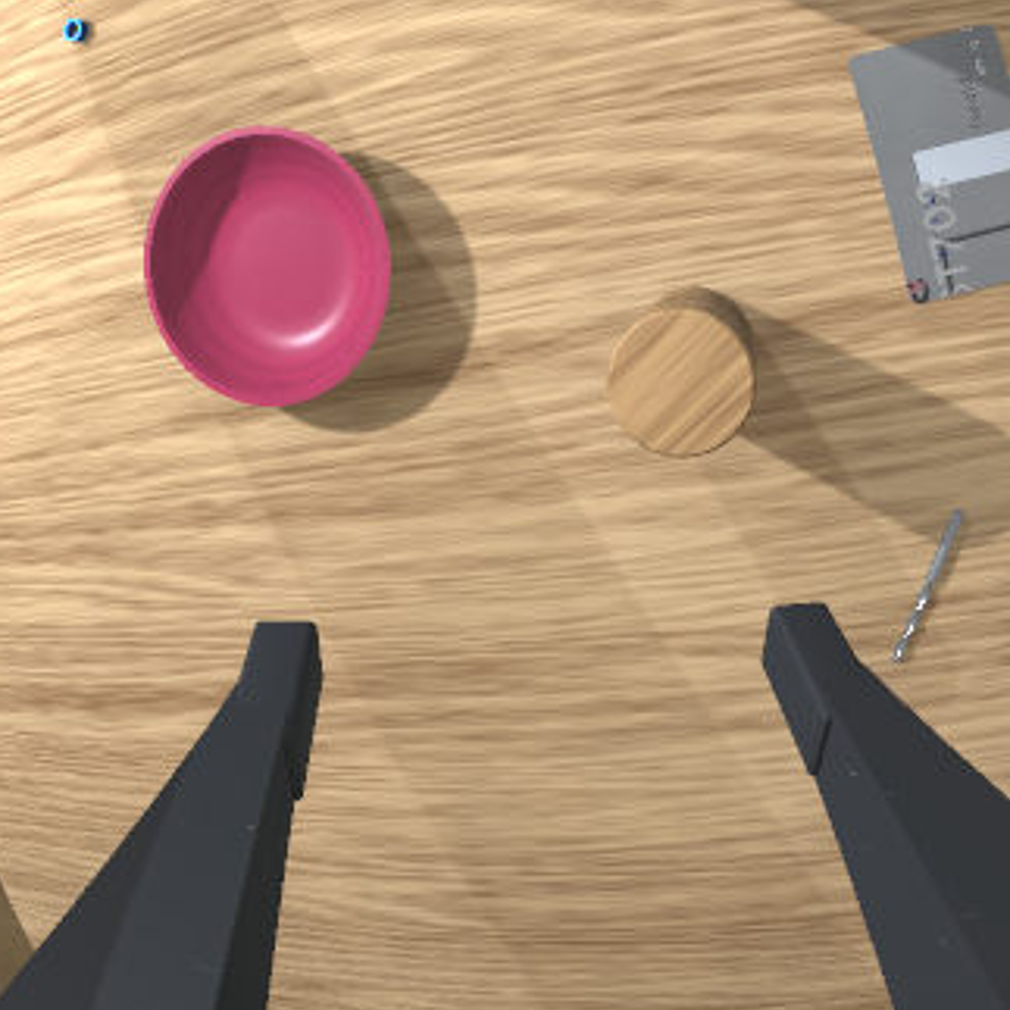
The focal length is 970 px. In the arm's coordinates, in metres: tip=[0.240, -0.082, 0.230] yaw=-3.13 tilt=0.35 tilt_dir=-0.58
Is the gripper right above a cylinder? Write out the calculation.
Cylinder: pixel (683, 373)
Going straight down, the gripper lands at: (657, 405)
Offset right in the image ≈ 0.007 m
Offset up in the image ≈ 0.009 m
Image right, in the arm's axes = (cos(yaw), sin(yaw)) = (cos(-3.13), sin(-3.13)) = (-1.000, -0.012)
Image up, in the arm's axes = (-sin(yaw), cos(yaw)) = (0.012, -1.000)
Move = offset right × image right + offset up × image up = 0.007 × (-1.000, -0.012) + 0.009 × (0.012, -1.000) = (-0.007, -0.009) m
Target = tip + move = (0.240, -0.082) + (-0.007, -0.009) = (0.233, -0.091) m
Distance to move = √((-0.007)² + (-0.009)²) = 0.011 m
Lined up (within 0.02 m)? 0.011 < 0.02, so yes
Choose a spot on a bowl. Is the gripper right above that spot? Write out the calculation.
Bowl: pixel (267, 267)
Going straight down, the gripper lands at: (657, 405)
Offset right in the image ≈ -0.152 m
Offset up in the image ≈ 0.032 m
Image right, in the arm's axes = (cos(yaw), sin(yaw)) = (cos(-3.13), sin(-3.13)) = (-1.000, -0.012)
Image up, in the arm's axes = (-sin(yaw), cos(yaw)) = (0.012, -1.000)
Move = offset right × image right + offset up × image up = -0.152 × (-1.000, -0.012) + 0.032 × (0.012, -1.000) = (0.152, -0.030) m
Target = tip + move = (0.240, -0.082) + (0.152, -0.030) = (0.392, -0.112) m
Distance to move = √(0.152² + (-0.030)²) = 0.155 m
Lined up (within 0.02 m)? 0.155 ≥ 0.02, so no
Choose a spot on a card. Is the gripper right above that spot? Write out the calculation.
Card: pixel (952, 164)
Going straight down, the gripper lands at: (657, 405)
Offset right in the image ≈ 0.094 m
Offset up in the image ≈ 0.070 m
Image right, in the arm's axes = (cos(yaw), sin(yaw)) = (cos(-3.13), sin(-3.13)) = (-1.000, -0.012)
Image up, in the arm's axes = (-sin(yaw), cos(yaw)) = (0.012, -1.000)
Move = offset right × image right + offset up × image up = 0.094 × (-1.000, -0.012) + 0.070 × (0.012, -1.000) = (-0.093, -0.071) m
Target = tip + move = (0.240, -0.082) + (-0.093, -0.071) = (0.147, -0.153) m
Distance to move = √((-0.093)² + (-0.071)²) = 0.117 m
Lined up (within 0.02 m)? 0.117 ≥ 0.02, so no
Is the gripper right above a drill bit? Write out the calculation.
Drill bit: pixel (930, 580)
Going straight down, the gripper lands at: (657, 405)
Offset right in the image ≈ 0.095 m
Offset up in the image ≈ -0.075 m
Image right, in the arm's axes = (cos(yaw), sin(yaw)) = (cos(-3.13), sin(-3.13)) = (-1.000, -0.012)
Image up, in the arm's axes = (-sin(yaw), cos(yaw)) = (0.012, -1.000)
Move = offset right × image right + offset up × image up = 0.095 × (-1.000, -0.012) + (-0.075) × (0.012, -1.000) = (-0.096, 0.074) m
Target = tip + move = (0.240, -0.082) + (-0.096, 0.074) = (0.144, -0.008) m
Distance to move = √((-0.096)² + 0.074²) = 0.121 m
Lined up (within 0.02 m)? 0.121 ≥ 0.02, so no
